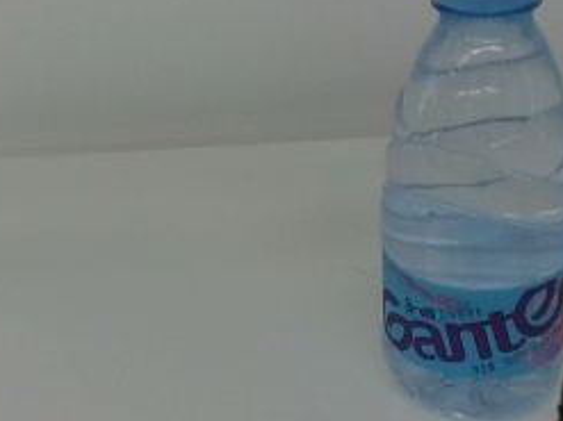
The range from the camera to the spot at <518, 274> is 34.2 cm.
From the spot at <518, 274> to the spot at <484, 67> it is 6.8 cm.
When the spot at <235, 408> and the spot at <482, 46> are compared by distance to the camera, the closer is the spot at <482, 46>.
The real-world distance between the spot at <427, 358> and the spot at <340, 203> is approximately 20.2 cm.
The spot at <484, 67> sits 32.6 cm from the camera.
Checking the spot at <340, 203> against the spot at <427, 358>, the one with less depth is the spot at <427, 358>.
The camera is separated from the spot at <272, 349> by 43.4 cm.
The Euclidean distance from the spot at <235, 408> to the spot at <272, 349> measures 4.1 cm.
